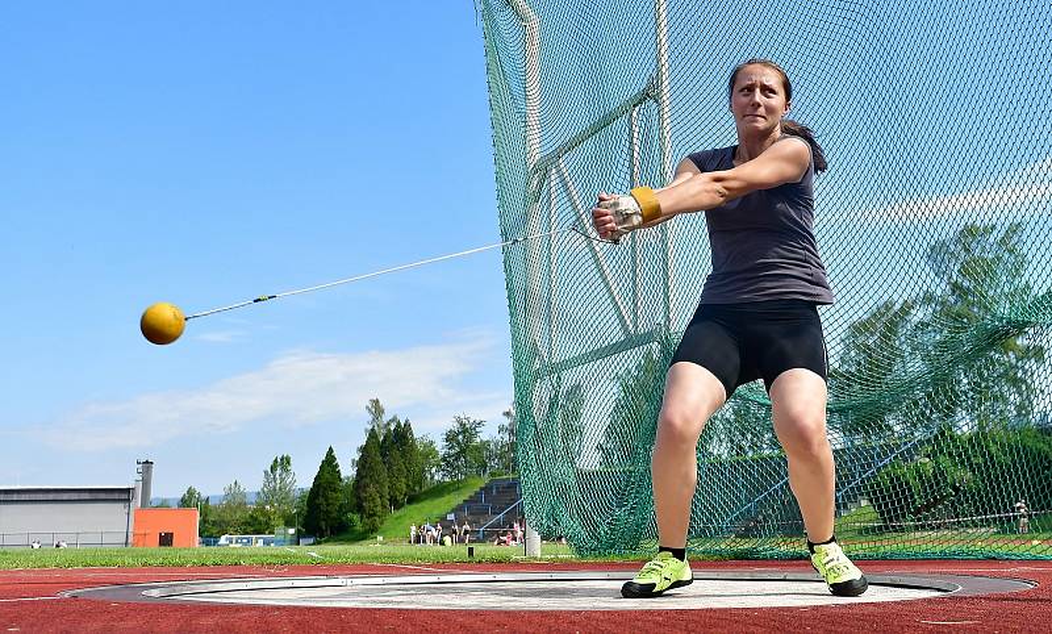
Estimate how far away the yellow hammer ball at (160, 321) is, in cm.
469.1
